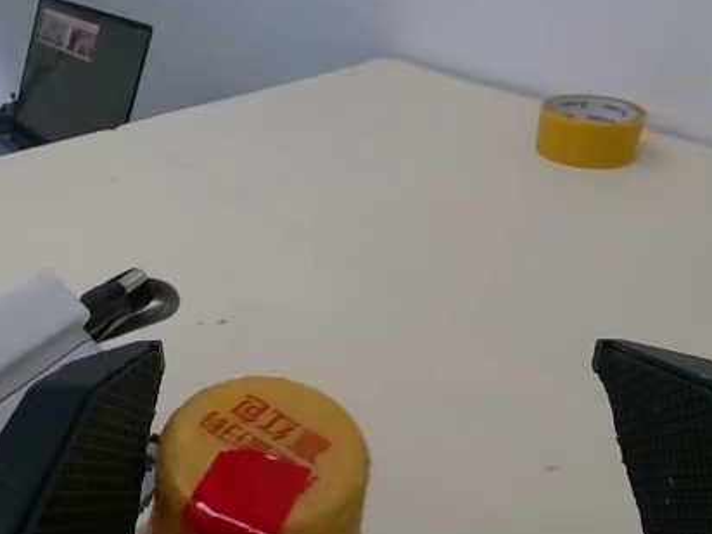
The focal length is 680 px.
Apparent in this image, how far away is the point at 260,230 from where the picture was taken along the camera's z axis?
0.480 metres

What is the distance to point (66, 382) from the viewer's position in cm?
7.6

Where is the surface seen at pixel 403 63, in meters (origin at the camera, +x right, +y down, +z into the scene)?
(0.056, -0.243, 0.833)

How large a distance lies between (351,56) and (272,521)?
0.850m

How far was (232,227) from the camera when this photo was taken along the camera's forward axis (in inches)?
19.07

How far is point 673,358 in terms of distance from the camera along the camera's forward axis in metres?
0.090

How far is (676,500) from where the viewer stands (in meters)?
0.084

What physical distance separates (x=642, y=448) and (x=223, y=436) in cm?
5.6

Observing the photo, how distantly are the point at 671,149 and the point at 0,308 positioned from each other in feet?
2.029

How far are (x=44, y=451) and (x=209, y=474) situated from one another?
0.080 feet

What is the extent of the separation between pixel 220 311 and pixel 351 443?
1.034 feet

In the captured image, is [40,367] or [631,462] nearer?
[631,462]

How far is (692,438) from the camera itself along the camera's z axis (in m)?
0.081

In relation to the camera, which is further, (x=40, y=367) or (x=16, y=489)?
(x=40, y=367)

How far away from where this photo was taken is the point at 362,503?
0.286ft

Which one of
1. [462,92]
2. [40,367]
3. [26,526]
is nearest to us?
[26,526]

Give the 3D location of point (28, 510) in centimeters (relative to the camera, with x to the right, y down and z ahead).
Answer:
(-2.9, 2.2, 5.8)

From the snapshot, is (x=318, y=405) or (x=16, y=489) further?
(x=318, y=405)

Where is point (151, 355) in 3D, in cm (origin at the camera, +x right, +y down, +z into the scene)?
(-2.7, 1.2, 8.9)

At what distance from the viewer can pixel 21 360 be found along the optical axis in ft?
0.409

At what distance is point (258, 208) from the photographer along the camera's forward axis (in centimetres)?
51.0

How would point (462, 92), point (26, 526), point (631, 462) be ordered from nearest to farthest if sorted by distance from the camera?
point (26, 526), point (631, 462), point (462, 92)

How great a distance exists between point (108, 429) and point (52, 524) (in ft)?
0.051
